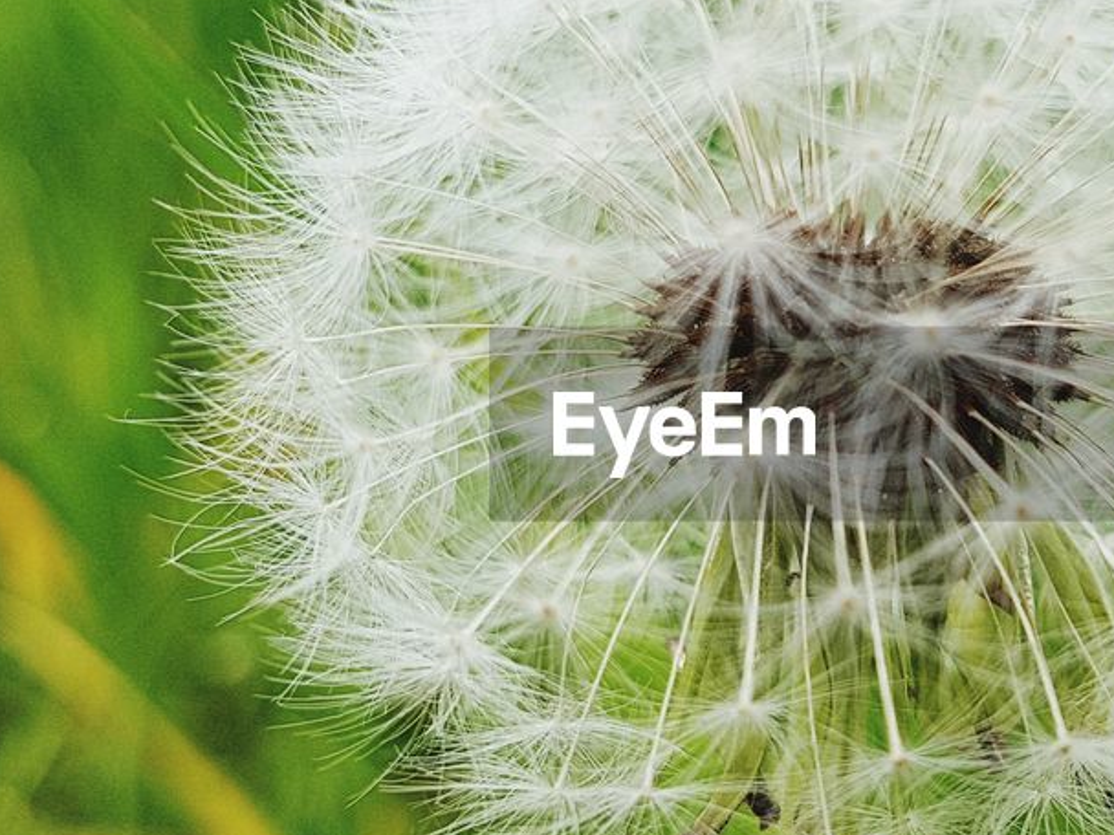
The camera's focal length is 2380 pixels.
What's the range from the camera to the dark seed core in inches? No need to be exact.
Approximately 3 inches
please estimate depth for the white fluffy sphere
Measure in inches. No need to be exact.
Approximately 3 inches
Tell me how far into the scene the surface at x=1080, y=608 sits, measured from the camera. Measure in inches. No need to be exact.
Approximately 3 inches
